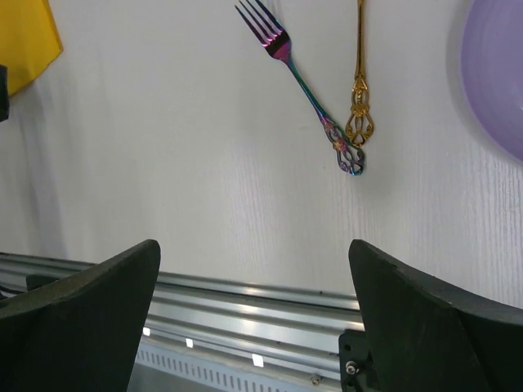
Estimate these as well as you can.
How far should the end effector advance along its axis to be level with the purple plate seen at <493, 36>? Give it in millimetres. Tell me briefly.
Looks like 167 mm.
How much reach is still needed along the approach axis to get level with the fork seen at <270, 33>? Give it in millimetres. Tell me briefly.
I'd say 248 mm.
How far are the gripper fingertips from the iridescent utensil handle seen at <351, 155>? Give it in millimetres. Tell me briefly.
Around 187 mm to the iridescent utensil handle seen at <351, 155>.
